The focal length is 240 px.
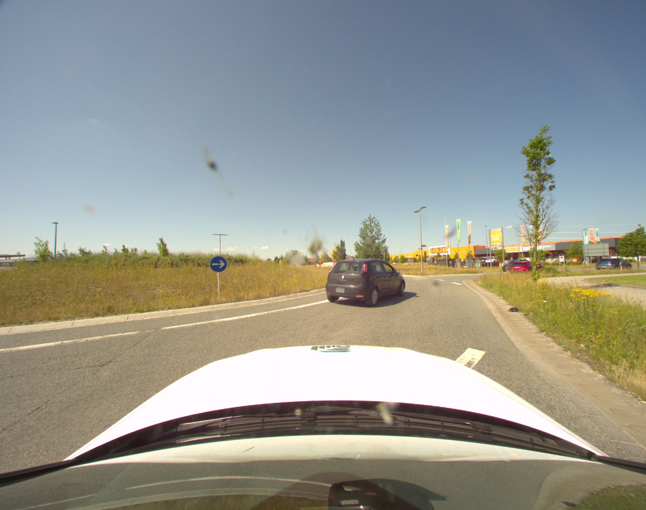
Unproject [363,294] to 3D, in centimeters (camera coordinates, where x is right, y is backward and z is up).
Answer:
(106, -705, -119)

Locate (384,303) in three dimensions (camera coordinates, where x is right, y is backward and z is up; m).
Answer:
(1.85, -7.83, -1.60)

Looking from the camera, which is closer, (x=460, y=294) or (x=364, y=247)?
(x=460, y=294)

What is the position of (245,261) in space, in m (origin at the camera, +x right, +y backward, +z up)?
(-5.90, -17.42, -0.56)

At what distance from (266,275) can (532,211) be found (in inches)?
483

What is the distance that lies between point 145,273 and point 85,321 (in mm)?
5395

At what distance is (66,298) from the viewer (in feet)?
26.1

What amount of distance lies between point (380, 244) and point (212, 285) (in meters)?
42.3

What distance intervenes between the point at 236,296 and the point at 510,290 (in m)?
9.94

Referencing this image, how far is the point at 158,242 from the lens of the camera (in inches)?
622

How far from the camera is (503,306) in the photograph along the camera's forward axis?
7.16 meters

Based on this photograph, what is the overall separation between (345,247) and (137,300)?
50.1 metres

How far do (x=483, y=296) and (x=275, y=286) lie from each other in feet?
26.1

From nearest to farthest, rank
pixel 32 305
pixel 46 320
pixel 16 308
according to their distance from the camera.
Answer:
pixel 46 320, pixel 16 308, pixel 32 305

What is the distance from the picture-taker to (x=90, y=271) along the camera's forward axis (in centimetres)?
1050

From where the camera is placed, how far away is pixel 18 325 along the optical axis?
5.63 m

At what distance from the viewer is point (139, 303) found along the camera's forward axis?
803 cm

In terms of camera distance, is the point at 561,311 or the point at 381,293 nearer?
the point at 561,311

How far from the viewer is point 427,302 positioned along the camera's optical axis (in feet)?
25.8

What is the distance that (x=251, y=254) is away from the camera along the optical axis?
17.7 meters

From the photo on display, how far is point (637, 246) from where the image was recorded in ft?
87.8

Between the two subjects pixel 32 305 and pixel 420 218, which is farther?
pixel 420 218

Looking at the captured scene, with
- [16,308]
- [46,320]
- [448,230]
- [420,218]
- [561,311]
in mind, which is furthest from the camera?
[448,230]
